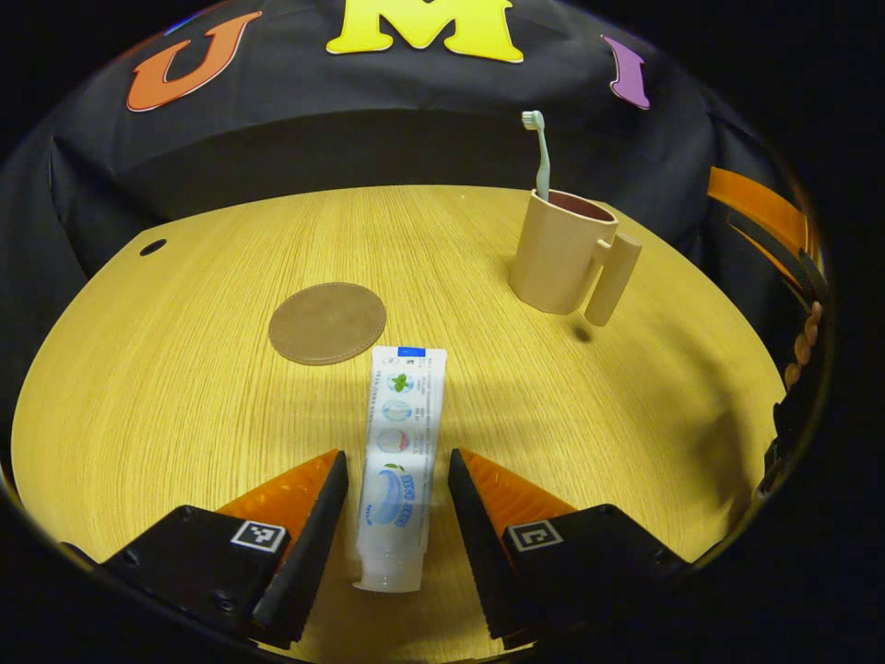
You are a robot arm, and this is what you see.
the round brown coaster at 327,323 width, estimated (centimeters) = 10
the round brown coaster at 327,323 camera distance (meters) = 0.22
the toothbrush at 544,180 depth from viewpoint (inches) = 7
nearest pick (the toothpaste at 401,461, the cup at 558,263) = toothpaste
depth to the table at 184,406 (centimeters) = 16
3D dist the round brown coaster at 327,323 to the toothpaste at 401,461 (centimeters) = 14
